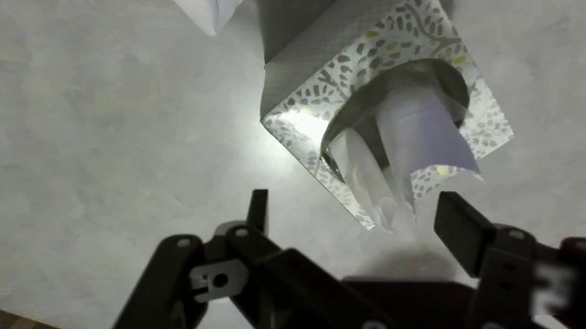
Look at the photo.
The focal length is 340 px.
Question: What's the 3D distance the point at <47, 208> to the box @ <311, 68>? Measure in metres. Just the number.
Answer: 0.365

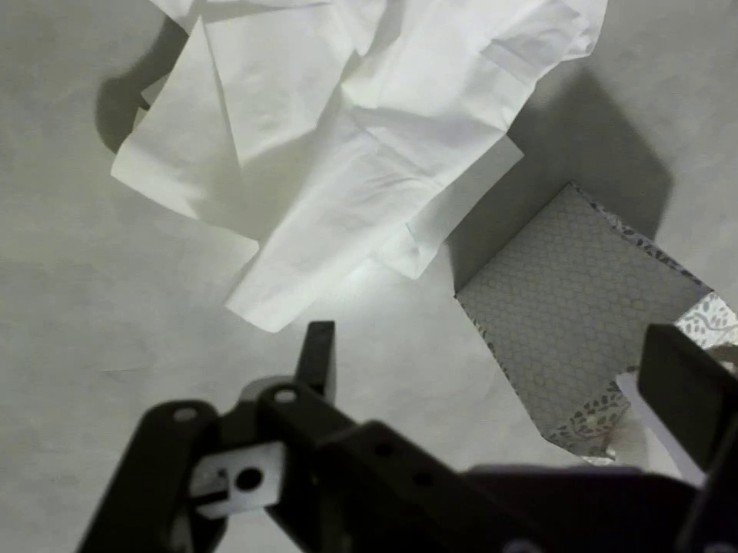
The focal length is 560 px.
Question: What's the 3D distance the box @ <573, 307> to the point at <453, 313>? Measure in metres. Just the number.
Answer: 0.104

